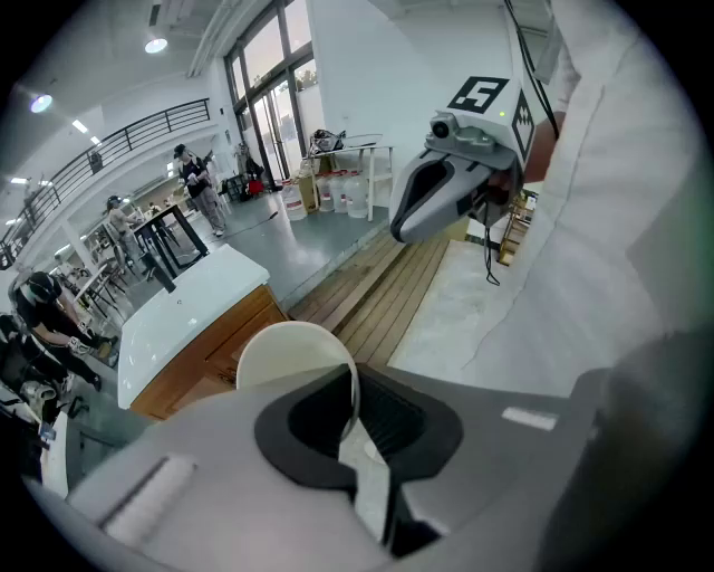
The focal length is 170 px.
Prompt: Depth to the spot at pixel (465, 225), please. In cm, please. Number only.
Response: 170

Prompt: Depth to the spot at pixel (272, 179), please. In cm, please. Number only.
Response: 359

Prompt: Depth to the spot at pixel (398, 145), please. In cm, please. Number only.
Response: 150

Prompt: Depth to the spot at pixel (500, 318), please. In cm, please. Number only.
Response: 108

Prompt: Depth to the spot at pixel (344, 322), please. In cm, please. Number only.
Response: 104

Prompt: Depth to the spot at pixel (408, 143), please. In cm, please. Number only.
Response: 143

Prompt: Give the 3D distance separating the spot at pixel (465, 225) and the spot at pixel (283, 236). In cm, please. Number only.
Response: 208

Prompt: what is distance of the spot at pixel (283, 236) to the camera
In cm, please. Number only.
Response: 175

